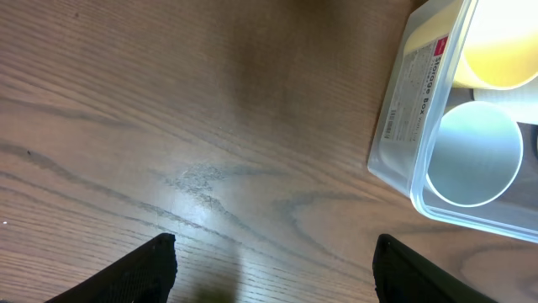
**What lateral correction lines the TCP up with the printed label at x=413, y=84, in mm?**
Right by 111 millimetres

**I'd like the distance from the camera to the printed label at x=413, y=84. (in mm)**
211 millimetres

